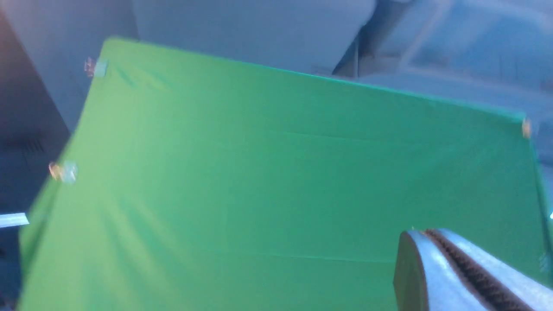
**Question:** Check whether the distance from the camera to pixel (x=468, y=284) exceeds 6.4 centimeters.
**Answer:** Yes

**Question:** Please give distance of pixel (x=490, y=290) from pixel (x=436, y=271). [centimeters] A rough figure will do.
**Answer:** 1 centimeter

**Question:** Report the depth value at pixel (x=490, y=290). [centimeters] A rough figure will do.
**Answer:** 9 centimeters

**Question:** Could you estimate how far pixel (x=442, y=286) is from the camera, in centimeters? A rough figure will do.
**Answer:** 9 centimeters

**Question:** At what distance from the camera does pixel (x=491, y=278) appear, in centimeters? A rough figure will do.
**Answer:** 9 centimeters

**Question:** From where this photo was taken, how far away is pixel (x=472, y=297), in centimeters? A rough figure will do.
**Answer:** 9 centimeters

